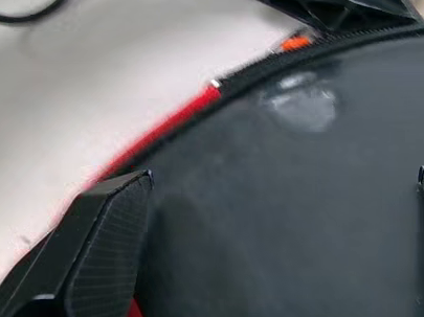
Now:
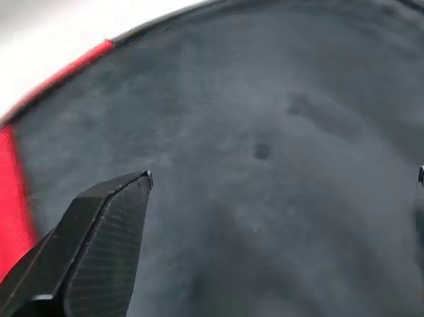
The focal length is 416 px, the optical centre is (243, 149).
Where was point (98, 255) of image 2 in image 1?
on the gripper
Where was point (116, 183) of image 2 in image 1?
on the gripper
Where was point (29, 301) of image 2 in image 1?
on the gripper
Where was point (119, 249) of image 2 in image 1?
on the gripper
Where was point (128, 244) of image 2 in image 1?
on the gripper
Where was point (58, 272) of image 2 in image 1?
on the gripper
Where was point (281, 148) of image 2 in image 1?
out of view
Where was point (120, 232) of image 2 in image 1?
on the gripper
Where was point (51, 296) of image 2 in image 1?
on the gripper
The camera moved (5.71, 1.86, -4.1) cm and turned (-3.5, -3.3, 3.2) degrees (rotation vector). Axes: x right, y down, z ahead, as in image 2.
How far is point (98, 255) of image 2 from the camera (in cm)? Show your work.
Same point in image 1: it moves with the camera, so can't triangulate
Estimated depth ≈ 7.0 cm
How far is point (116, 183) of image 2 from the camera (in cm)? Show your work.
Same point in image 1: it moves with the camera, so can't triangulate
Estimated depth ≈ 9.0 cm
